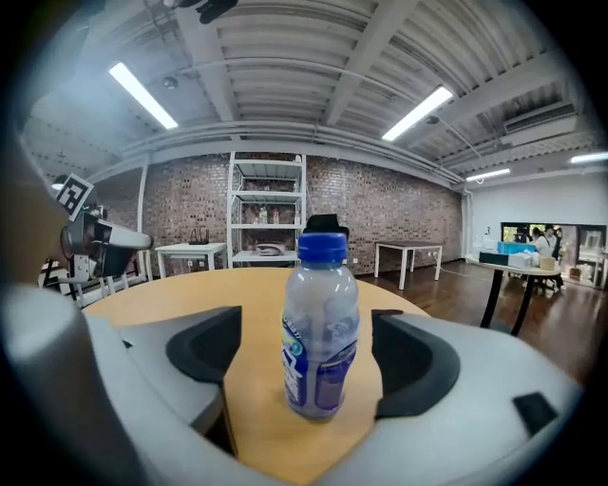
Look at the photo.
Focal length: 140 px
- the surface at column 316, row 153 depth beyond the surface at column 191, row 249: 0.95 metres
- depth at the surface at column 275, row 337: 0.28 metres
- the surface at column 436, row 226 or the surface at column 354, row 168 farther away: the surface at column 436, row 226
- nearer item, the surface at column 256, row 259 vs the surface at column 351, row 233: the surface at column 256, row 259
- the surface at column 354, row 168 distance from the surface at column 191, row 249: 2.94 metres
- distance the surface at column 316, row 153 to the surface at column 436, row 226: 3.52 metres
- measured distance the surface at column 256, row 259 to the surface at column 275, row 337: 1.52 metres
